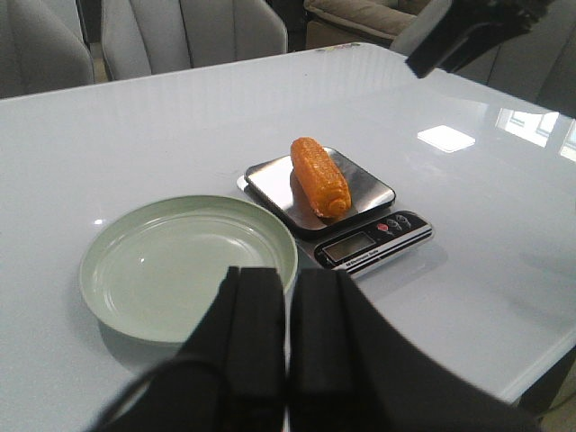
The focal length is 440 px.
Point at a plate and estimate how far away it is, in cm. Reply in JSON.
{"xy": [153, 270], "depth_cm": 43.2}
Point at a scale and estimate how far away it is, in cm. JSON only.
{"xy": [373, 234], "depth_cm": 46.6}
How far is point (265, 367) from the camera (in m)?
0.077
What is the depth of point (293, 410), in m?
0.079
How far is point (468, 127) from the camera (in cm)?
75.3
